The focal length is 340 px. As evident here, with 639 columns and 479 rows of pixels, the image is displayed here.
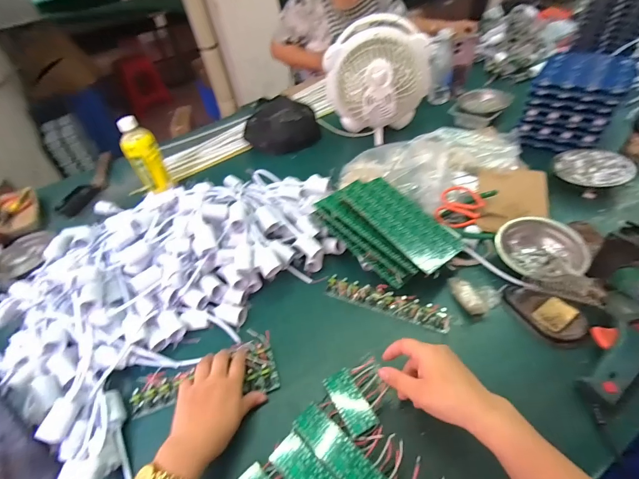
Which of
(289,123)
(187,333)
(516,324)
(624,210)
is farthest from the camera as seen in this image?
(289,123)

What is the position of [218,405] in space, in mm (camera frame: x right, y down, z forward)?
(-124, 204, 418)

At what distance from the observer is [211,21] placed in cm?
232.1

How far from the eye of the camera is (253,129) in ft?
3.31

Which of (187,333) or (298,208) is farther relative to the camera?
(298,208)

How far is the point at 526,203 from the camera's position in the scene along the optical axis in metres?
0.64

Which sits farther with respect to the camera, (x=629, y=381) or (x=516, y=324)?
(x=516, y=324)

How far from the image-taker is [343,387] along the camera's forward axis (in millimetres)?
458

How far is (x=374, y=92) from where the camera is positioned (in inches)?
32.01

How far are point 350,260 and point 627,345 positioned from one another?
396 millimetres

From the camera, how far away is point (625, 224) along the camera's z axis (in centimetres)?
46.8

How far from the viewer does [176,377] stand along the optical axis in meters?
0.50

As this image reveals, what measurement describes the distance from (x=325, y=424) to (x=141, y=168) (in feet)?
2.22

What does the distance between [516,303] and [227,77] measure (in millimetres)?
2683

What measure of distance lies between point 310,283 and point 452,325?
24.3 centimetres

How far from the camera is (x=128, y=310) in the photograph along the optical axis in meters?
0.56

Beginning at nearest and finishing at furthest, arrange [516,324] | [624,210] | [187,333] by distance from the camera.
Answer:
[516,324] < [187,333] < [624,210]

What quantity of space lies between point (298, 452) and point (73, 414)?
30.3 centimetres

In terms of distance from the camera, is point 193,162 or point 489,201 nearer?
point 489,201

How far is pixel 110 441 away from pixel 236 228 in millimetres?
347

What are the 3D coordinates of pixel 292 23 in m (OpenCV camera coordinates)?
(-0.114, -0.898, 1.413)

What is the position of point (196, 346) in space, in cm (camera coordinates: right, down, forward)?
(-20.3, 17.7, 56.3)

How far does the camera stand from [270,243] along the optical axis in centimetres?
60.4
